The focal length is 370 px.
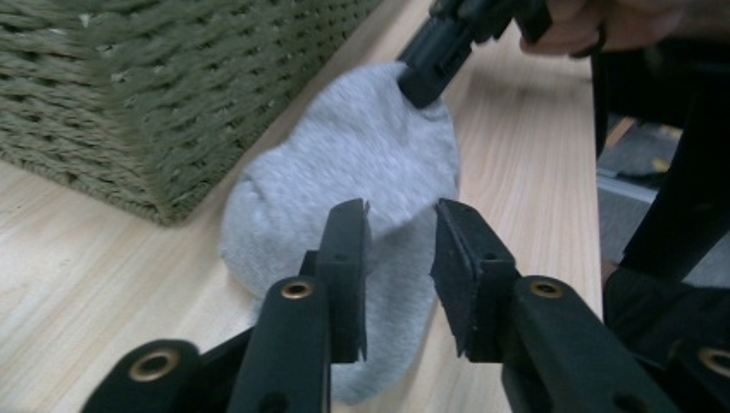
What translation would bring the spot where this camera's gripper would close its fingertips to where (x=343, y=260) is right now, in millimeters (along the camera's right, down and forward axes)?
(-15, 4, -40)

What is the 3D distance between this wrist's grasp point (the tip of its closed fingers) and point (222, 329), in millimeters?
89

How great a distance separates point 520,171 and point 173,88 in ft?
0.630

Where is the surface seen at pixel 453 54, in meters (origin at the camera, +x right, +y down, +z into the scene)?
(0.043, -0.073, 0.180)

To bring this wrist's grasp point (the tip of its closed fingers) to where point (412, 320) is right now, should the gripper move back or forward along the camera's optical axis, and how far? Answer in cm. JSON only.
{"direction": "forward", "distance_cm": 2.0}

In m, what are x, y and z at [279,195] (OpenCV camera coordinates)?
(-0.030, -0.004, 0.134)

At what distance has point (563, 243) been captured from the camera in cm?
19.5

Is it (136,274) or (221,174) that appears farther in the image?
(221,174)

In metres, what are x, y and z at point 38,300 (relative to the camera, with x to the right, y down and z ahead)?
(-0.132, 0.039, 0.151)

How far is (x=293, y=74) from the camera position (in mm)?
237

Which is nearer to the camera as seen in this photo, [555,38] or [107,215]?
[107,215]

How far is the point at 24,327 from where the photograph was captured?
0.144 meters

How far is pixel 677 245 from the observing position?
362 millimetres

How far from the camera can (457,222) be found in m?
0.085

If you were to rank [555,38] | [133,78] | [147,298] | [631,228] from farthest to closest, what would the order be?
[631,228] > [555,38] > [147,298] > [133,78]

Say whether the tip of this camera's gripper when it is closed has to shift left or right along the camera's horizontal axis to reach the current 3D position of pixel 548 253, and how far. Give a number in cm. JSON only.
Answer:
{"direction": "right", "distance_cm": 8.4}

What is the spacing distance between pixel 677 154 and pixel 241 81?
368 mm

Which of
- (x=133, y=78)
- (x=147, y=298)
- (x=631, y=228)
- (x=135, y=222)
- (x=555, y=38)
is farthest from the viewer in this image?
(x=631, y=228)

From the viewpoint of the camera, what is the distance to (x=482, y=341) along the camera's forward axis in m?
0.072

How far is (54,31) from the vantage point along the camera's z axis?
4.27 inches

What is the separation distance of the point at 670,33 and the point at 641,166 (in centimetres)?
129.4

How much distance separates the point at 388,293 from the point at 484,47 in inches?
11.17

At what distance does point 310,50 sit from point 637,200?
4.272ft

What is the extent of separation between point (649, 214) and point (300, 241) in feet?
1.301

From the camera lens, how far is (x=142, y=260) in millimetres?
166

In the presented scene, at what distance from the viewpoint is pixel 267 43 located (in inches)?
7.86
